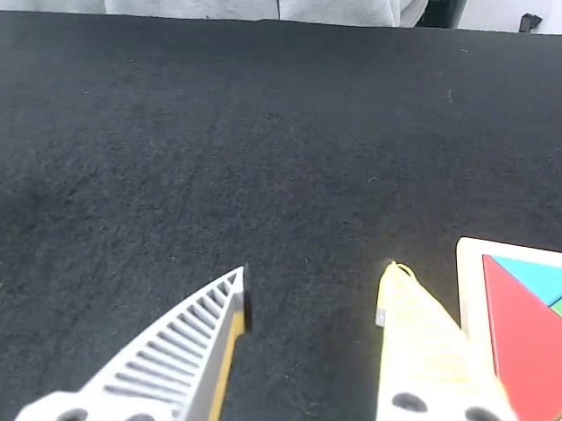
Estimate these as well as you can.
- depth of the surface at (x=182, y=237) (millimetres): 233
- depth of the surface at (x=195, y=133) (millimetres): 288
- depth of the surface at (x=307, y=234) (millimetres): 234
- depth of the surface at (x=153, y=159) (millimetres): 272
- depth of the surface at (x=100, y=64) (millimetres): 345
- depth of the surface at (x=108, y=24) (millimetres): 389
